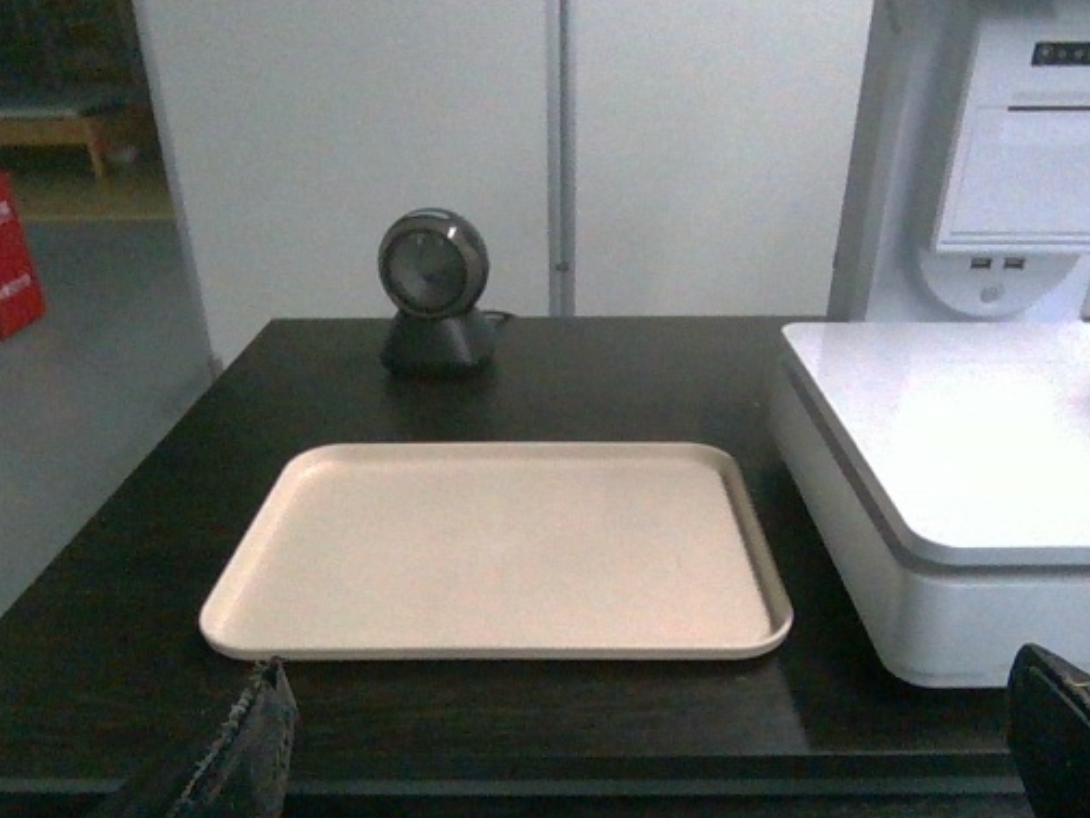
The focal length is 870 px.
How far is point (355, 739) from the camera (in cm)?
38.6
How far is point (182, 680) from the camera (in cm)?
41.8
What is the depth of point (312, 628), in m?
0.449
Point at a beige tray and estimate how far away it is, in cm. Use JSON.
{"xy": [386, 550], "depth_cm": 51.3}
